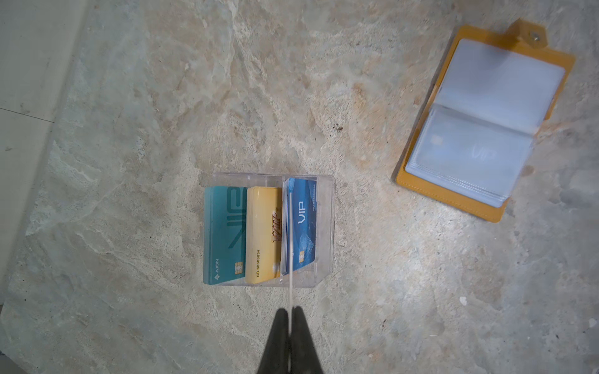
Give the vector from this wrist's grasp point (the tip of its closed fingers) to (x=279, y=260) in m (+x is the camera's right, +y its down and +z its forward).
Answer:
(-0.009, 0.008, 0.121)

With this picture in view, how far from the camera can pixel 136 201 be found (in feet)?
0.964

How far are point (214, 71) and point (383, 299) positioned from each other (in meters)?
0.329

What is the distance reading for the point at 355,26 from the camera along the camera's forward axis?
234 millimetres

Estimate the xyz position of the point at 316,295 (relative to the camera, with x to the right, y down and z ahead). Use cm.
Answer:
(3.3, 10.8, 25.0)

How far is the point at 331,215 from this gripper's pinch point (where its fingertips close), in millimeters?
159

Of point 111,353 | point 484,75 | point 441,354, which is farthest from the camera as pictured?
point 111,353

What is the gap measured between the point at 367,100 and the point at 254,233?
0.183m

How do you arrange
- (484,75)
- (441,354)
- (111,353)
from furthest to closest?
(111,353), (441,354), (484,75)

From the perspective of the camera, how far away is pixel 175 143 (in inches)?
11.02

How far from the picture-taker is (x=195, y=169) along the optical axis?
275 mm

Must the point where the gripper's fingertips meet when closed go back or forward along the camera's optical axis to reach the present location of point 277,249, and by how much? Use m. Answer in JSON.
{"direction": "forward", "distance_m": 0.120}

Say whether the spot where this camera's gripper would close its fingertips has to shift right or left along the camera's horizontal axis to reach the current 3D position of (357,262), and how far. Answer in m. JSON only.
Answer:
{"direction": "right", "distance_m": 0.080}

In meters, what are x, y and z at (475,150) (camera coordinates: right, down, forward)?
(0.185, -0.045, 0.207)

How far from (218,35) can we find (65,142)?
275 mm

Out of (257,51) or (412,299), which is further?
(257,51)

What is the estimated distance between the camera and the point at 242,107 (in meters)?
0.261

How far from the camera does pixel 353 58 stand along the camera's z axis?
0.772ft

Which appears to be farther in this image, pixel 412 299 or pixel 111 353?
pixel 111 353

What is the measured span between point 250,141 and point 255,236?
0.120 meters

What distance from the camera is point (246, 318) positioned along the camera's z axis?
267mm

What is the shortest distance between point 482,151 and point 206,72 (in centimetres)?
32.3

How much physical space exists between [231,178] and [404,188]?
20.2 centimetres

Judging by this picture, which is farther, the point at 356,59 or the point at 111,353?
the point at 111,353

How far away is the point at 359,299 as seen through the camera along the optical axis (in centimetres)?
24.2

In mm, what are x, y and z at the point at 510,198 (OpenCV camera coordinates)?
(225, -1, 212)

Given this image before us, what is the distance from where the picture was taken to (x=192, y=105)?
10.78 inches
